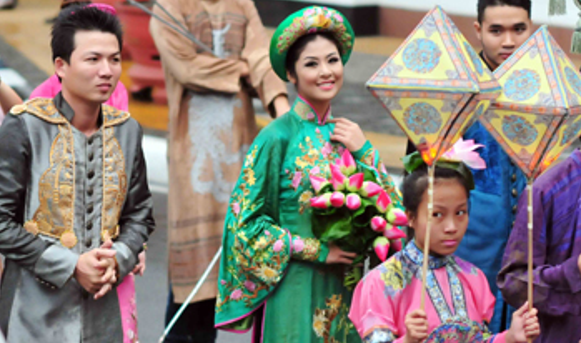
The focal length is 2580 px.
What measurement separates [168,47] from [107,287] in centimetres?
479

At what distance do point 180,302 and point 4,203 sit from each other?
4783 mm

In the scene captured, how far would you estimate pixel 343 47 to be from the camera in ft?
32.0

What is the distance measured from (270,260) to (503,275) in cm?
84

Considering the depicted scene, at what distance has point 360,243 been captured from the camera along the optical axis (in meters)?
9.35

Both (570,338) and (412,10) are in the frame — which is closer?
(570,338)

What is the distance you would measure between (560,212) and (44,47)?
79.5 feet

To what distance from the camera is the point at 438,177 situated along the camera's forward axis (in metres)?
8.43

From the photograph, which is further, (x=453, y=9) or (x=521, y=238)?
(x=453, y=9)

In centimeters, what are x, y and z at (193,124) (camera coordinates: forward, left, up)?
(1406, 53, 26)

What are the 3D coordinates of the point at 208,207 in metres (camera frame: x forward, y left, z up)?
(14.11, 0.45, -0.20)

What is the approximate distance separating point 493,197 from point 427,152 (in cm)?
252

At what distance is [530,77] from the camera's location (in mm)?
8442

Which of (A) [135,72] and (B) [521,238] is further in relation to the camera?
(A) [135,72]

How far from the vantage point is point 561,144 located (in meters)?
8.38

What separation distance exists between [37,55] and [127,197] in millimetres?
22580

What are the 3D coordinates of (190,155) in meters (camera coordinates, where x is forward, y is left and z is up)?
(14.04, 0.54, 0.09)

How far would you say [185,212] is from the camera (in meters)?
14.1

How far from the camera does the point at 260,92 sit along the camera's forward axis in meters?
14.1

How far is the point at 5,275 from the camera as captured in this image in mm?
9430

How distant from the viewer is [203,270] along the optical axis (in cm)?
1398
